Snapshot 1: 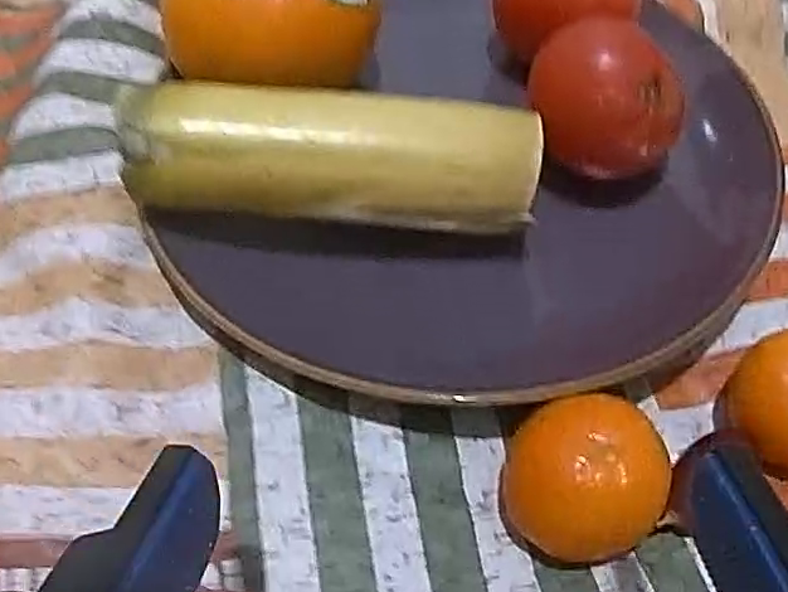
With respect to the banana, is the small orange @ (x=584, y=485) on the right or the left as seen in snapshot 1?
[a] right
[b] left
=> [a]
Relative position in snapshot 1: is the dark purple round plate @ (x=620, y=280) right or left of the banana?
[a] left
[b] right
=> [b]
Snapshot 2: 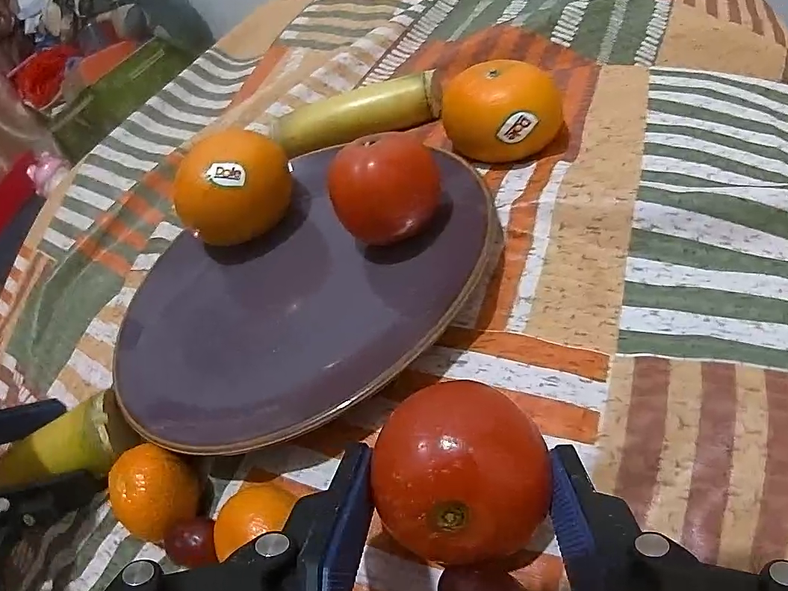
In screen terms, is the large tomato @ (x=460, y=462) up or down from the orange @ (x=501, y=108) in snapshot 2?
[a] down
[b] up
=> [a]
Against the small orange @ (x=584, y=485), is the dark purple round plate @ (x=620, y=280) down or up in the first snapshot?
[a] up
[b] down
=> [a]
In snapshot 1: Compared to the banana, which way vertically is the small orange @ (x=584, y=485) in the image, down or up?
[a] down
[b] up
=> [a]
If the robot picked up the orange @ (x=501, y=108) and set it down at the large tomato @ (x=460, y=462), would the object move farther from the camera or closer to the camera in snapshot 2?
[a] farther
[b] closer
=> [b]
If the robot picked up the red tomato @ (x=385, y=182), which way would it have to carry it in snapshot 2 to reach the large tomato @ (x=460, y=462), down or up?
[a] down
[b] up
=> [a]
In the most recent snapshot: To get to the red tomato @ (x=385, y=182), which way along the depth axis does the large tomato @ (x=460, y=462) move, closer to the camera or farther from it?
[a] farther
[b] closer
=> [a]
